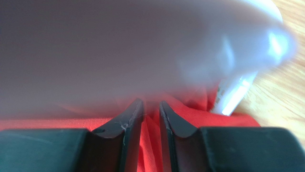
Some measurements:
What distance is the red cloth at (152, 121) from the camera at?
The red cloth at (152, 121) sits about 150 mm away.
